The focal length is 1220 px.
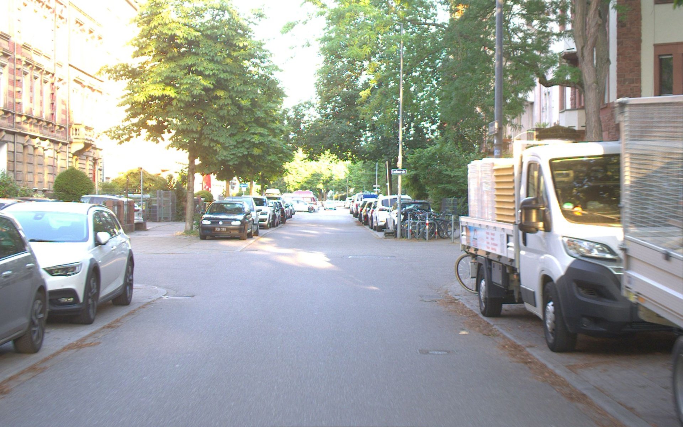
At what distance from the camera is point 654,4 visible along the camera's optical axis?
4923 centimetres

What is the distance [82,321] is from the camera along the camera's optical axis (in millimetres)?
15034

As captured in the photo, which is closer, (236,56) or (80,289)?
(80,289)

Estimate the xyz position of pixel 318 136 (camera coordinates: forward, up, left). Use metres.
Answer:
(74.25, 4.39, 1.26)

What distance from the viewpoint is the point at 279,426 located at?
8.19 metres

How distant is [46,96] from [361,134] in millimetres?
19574

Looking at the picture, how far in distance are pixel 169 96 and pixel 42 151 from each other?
1631 cm

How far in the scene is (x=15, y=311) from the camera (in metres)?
10.9

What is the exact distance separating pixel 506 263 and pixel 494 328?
0.83m

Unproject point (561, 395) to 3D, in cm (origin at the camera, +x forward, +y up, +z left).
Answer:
(976, -148, -178)

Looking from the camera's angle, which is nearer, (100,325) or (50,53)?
(100,325)

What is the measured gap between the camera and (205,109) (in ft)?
151

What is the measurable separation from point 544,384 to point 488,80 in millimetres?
35216

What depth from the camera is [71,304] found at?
14.3m

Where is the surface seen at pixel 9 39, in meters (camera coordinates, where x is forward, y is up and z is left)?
(55.41, 7.65, 15.00)

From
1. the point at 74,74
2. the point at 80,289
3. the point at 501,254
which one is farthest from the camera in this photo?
the point at 74,74

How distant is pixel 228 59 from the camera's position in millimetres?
46128

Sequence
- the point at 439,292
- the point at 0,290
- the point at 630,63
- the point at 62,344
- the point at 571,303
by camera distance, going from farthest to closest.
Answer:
the point at 630,63 → the point at 439,292 → the point at 62,344 → the point at 571,303 → the point at 0,290

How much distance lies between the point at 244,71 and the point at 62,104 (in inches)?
839

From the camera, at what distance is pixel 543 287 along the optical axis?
509 inches

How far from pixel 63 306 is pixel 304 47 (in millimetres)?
26346

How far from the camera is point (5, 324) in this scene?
10.5m

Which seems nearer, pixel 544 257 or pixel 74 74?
pixel 544 257
